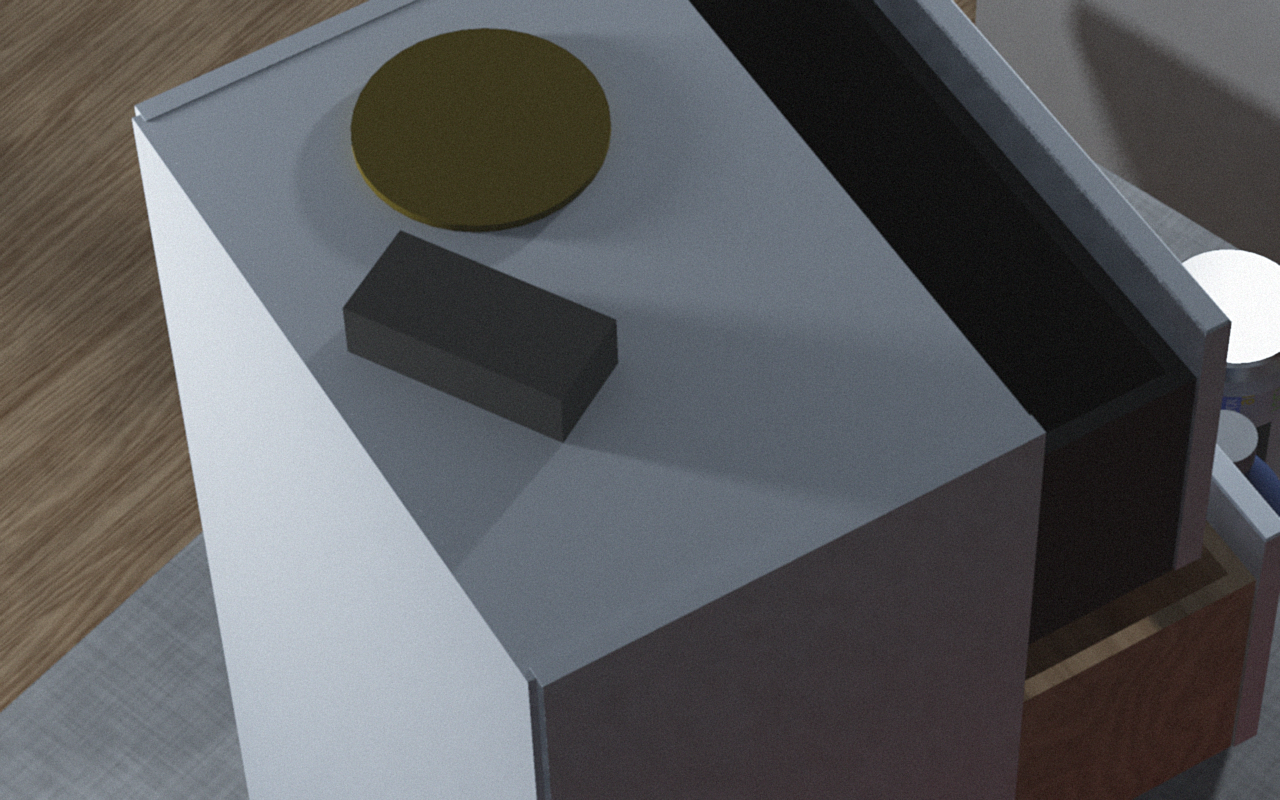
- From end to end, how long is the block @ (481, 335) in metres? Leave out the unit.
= 0.09
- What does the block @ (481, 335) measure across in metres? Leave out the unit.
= 0.05
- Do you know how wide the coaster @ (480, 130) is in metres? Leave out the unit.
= 0.10
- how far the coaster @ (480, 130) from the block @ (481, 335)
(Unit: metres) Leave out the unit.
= 0.12
